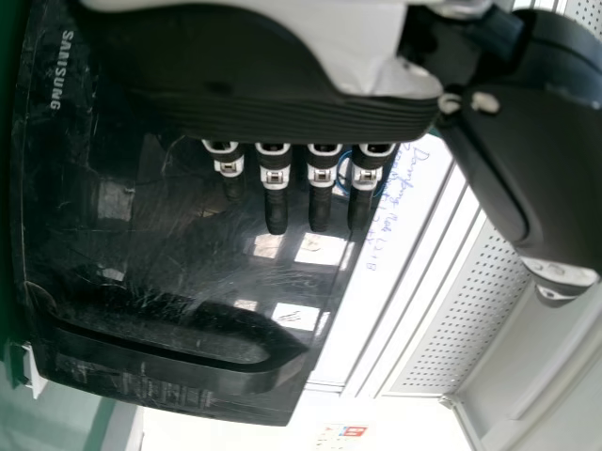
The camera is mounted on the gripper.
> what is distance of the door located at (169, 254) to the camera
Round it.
0.21 m
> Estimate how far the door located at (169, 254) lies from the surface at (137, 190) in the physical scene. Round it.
0.04 m
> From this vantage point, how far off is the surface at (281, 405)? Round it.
0.28 m
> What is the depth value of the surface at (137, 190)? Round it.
0.20 m
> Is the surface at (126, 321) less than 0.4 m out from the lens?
yes
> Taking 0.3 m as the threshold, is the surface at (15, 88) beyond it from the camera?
no
